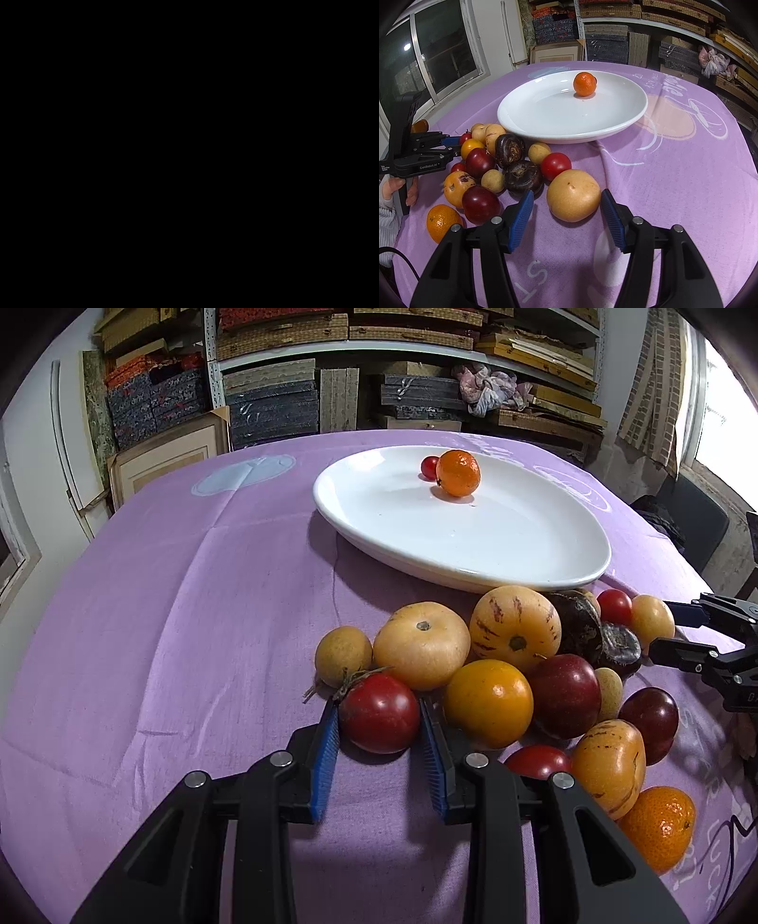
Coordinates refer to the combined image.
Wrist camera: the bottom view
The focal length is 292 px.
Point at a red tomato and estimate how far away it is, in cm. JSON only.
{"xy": [379, 712], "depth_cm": 10.4}
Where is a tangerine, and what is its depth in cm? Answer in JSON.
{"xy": [458, 473], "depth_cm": 23.5}
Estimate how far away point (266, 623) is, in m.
0.165
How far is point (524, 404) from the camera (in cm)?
91.3
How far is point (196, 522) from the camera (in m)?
0.257
